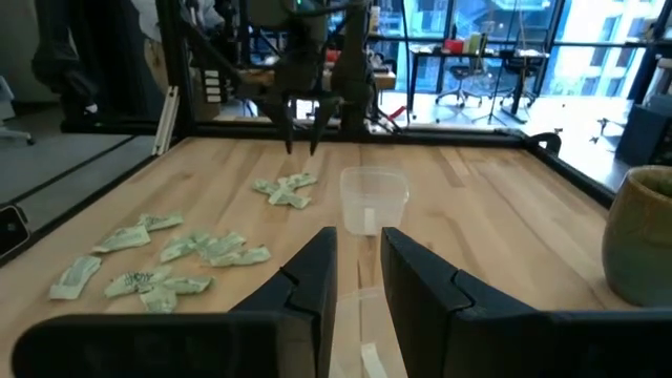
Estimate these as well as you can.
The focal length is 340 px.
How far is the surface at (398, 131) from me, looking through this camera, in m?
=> 0.730
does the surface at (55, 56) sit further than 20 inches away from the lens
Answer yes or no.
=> Yes.
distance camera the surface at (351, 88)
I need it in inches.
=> 25.9
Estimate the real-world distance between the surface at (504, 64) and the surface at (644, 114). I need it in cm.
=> 130.9
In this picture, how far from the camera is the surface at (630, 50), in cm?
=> 367.5
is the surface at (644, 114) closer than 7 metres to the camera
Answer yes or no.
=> Yes.
